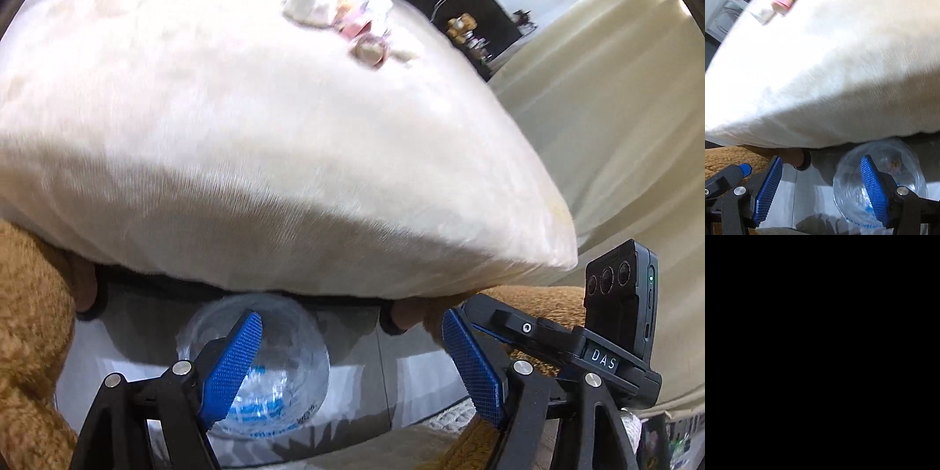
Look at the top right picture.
[request] Is the surface at 730,231 nearer to the point the photo was taken from than the surface at 911,164?
[reply] Yes
[request] Given the surface at 880,66 and the surface at 708,14, return the one closer to the camera.
[reply] surface at 880,66
[request] Tell me which of the surface at 915,94 and the surface at 862,207 sits nearer to the lens.
[reply] surface at 915,94
[request] How far are the surface at 915,94 and the surface at 708,14 from each other in cm?
[reply] 212.2
[request] Using depth, how far is the surface at 880,66 from the surface at 862,207 in cm?
[reply] 47.8
[request] From where this photo was taken, how far away is the surface at 894,20 in cm?
[reply] 11.7
[request] Kindly provide the distance between the surface at 730,231 and the surface at 894,20. (in cm)
[reply] 18.0
